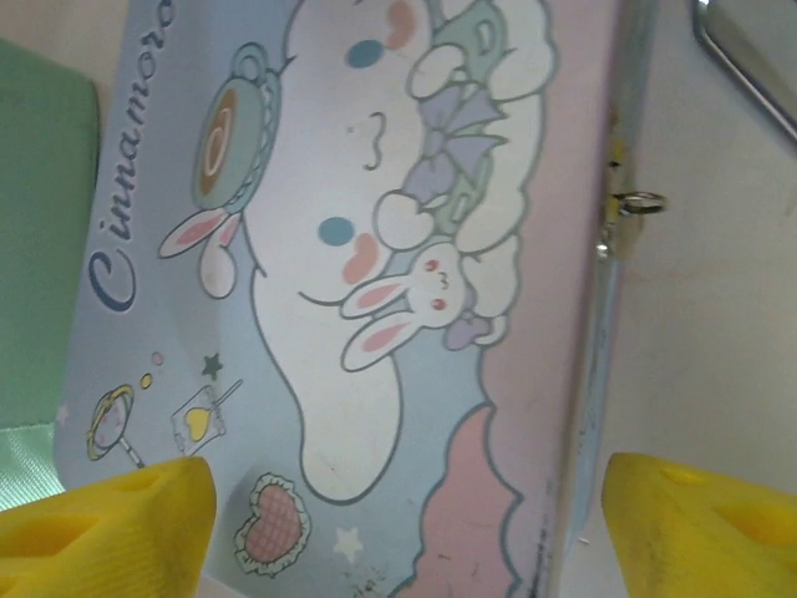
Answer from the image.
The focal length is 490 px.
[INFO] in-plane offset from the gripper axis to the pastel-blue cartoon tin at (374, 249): 6 mm to the left, 41 mm up
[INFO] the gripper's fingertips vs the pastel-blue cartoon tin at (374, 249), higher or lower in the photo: lower
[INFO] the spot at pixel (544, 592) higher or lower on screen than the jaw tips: lower
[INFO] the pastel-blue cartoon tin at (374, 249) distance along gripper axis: 15 mm
